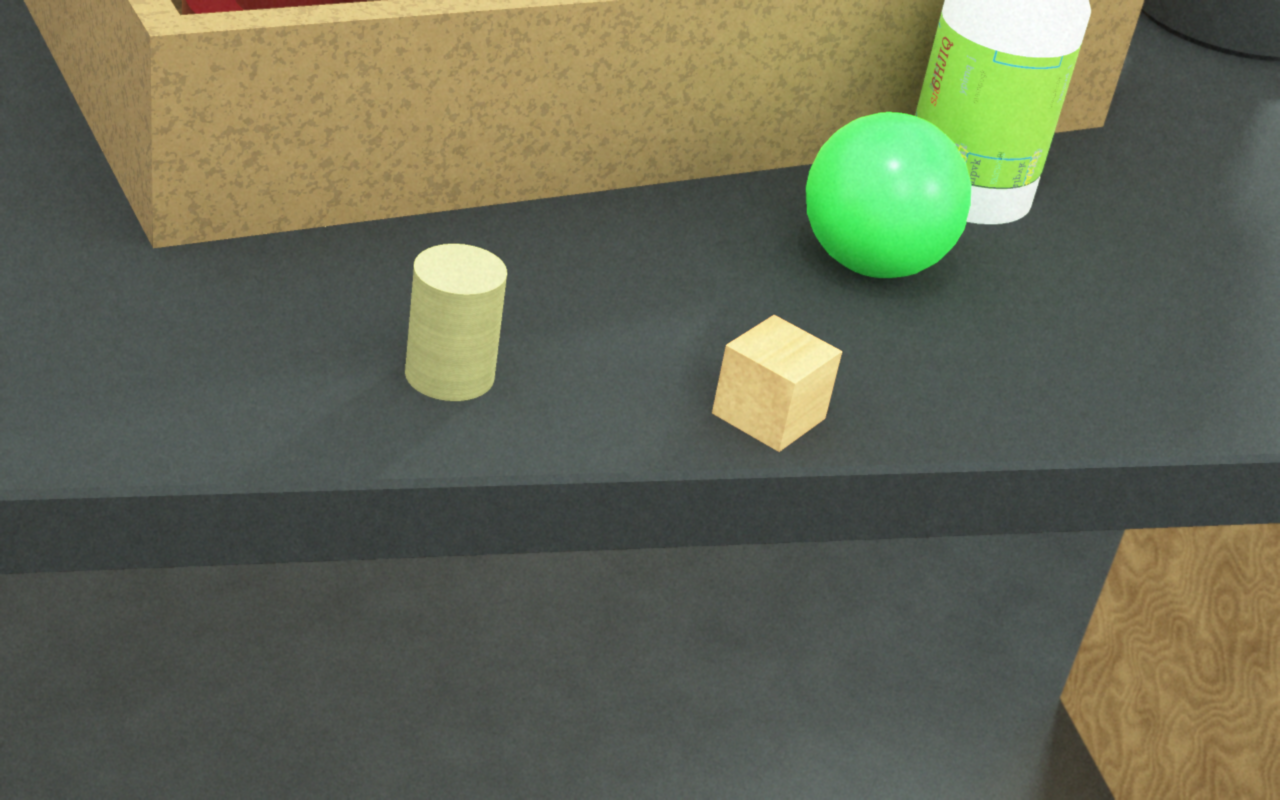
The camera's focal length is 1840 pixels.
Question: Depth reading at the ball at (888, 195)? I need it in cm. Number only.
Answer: 61.0

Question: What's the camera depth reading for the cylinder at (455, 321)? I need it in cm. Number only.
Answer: 53.7

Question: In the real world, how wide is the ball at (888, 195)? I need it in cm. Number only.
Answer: 5.5

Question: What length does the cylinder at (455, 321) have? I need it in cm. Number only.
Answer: 4.7

